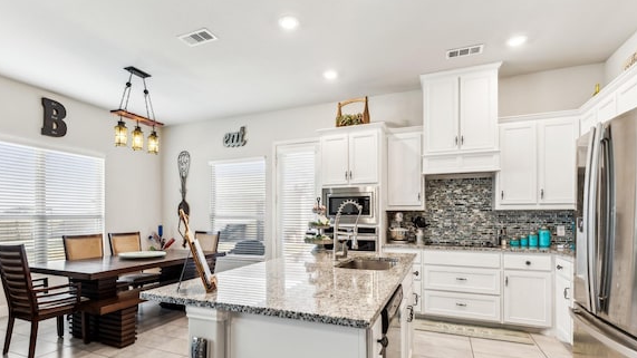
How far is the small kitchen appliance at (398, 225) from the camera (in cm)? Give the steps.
Opposite edges: (398, 211), (398, 242)
Actual size ≈ 39.5 cm
Apparent size = 242 - 211 = 31 px
Focal length ≈ 340 px
Depth = focal length × actual size / apparent size = 340 × 39.5 / 31 = 433.2 cm
